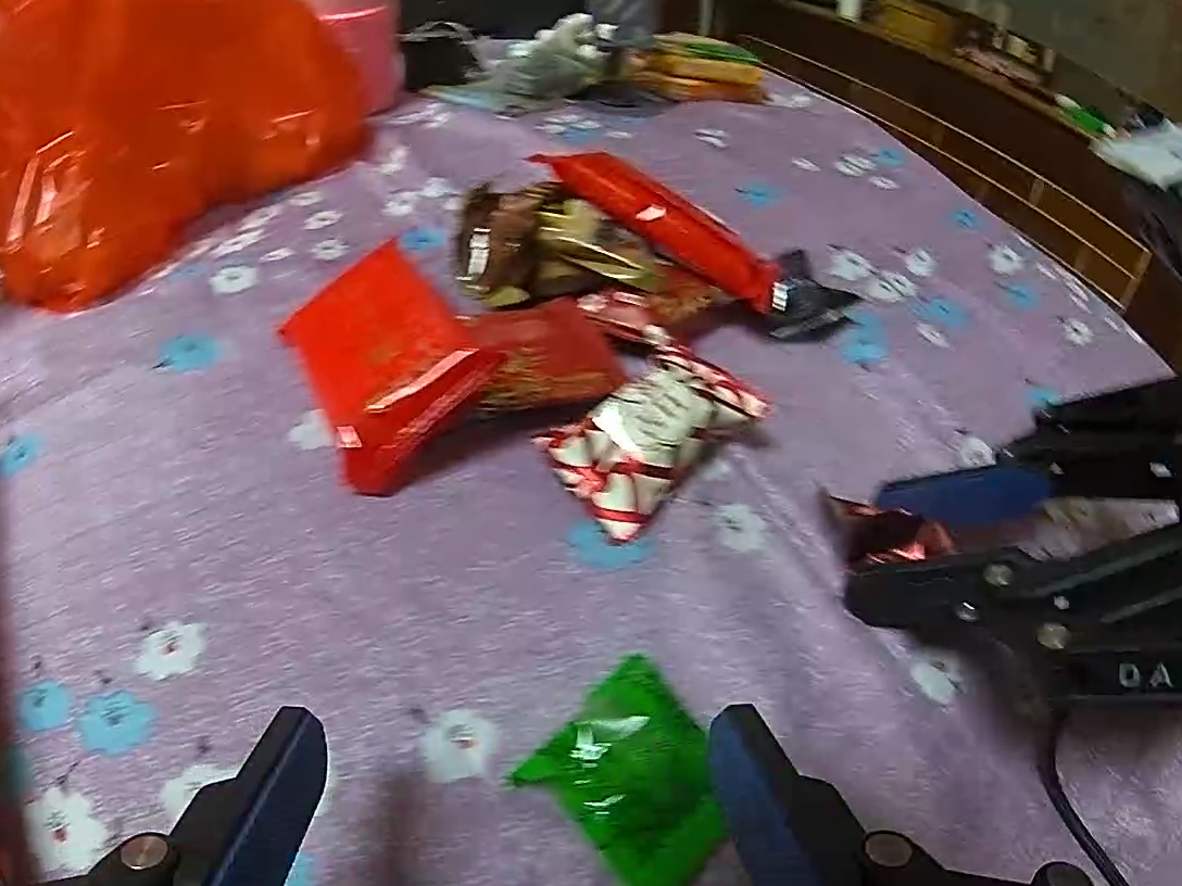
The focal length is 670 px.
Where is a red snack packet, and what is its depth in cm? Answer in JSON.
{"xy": [388, 358], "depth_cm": 19.9}
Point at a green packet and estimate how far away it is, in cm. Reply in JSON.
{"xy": [624, 766], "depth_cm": 14.2}
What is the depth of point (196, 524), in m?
0.193
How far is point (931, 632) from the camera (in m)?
0.170
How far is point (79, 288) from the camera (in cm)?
26.9
